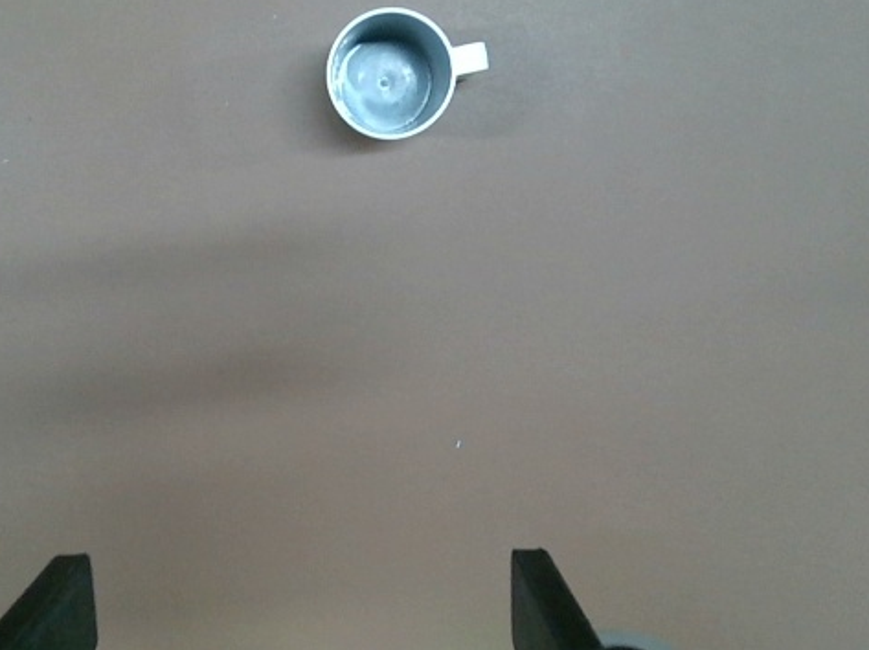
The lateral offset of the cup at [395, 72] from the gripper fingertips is 48 millimeters to the right.
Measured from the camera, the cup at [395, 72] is 543 millimeters away.
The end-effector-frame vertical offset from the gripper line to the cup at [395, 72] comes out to 192 millimeters up.
